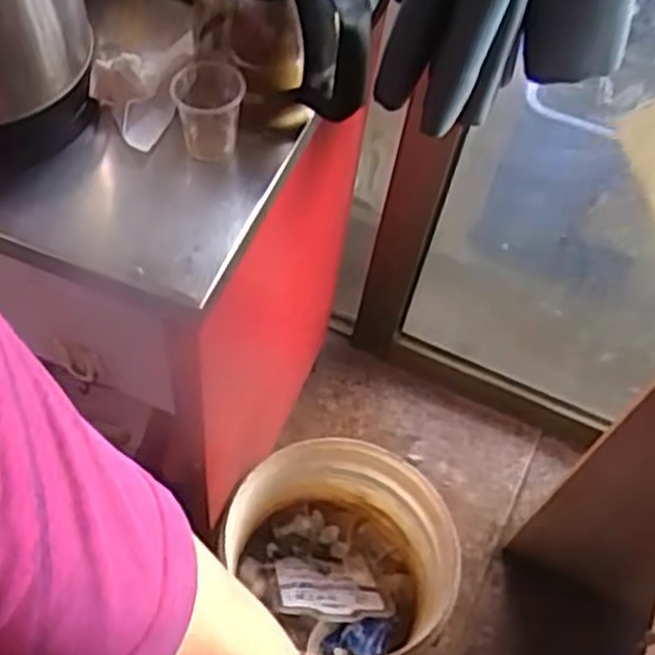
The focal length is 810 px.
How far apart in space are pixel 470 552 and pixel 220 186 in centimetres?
78.2

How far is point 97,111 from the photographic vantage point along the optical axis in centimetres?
62.4

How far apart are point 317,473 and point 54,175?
0.587m

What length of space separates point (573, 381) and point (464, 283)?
20.5 cm

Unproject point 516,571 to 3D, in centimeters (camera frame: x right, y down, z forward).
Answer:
(25.8, 34.3, 118.3)

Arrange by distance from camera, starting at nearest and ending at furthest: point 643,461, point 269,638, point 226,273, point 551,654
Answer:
point 269,638
point 226,273
point 643,461
point 551,654

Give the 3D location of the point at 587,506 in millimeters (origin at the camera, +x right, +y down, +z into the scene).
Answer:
(285, 202, 966)

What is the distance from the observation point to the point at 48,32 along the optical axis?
546mm

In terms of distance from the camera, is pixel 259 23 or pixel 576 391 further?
pixel 576 391

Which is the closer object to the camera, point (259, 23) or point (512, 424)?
point (259, 23)

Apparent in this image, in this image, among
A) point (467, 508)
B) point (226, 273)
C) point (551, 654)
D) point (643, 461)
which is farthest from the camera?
point (467, 508)

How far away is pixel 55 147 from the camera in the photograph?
605mm

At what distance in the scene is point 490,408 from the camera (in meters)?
1.295

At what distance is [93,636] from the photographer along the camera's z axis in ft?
0.820

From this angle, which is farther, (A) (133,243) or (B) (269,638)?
(A) (133,243)

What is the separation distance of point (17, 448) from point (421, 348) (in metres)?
1.075

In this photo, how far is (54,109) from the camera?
0.574 meters

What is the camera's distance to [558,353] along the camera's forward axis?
1191mm

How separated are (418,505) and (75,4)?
66.1cm

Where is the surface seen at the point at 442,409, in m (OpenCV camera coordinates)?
(0.171, 0.129, 1.295)

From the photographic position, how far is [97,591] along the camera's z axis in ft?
0.821

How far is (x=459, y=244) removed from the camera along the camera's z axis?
4.543 ft

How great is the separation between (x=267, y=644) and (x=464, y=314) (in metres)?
0.967
